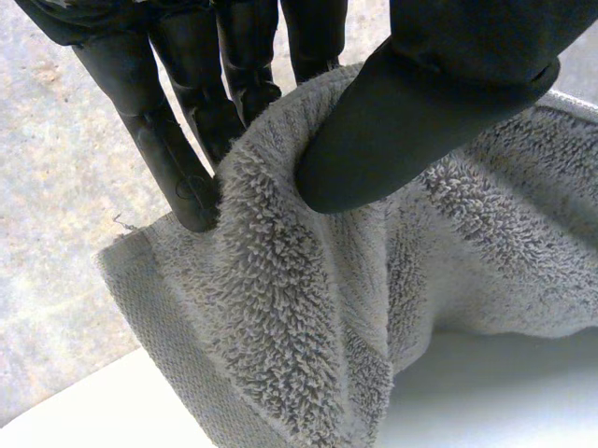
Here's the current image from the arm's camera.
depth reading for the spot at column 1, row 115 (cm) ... 47.3
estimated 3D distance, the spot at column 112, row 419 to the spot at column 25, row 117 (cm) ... 41.3
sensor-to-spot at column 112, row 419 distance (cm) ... 46.7
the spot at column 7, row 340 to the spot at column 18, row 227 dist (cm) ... 16.4
